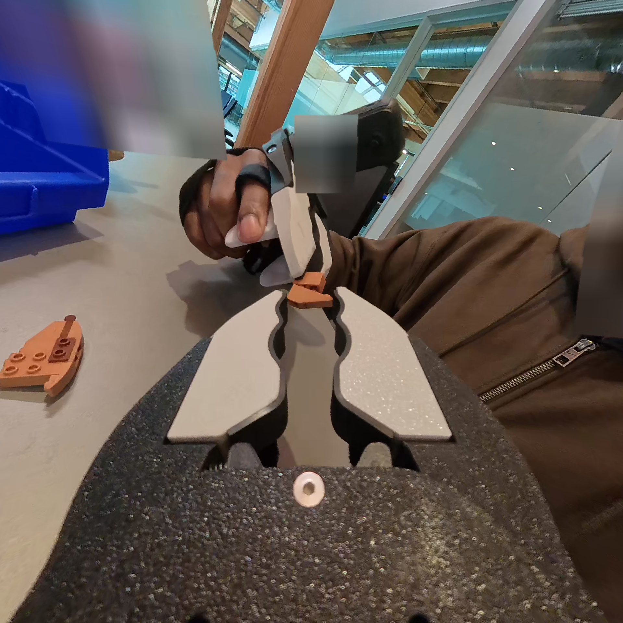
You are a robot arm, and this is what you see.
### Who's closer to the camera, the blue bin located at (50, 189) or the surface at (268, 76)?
The blue bin located at (50, 189), by the look of it.

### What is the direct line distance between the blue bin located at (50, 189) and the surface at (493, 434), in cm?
approx 28.7 cm

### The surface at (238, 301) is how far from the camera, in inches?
Maybe 11.2 in.

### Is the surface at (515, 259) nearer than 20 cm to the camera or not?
No

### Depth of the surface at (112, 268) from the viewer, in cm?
22.5 cm, roughly.

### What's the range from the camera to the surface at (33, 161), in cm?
22.5 cm from the camera.

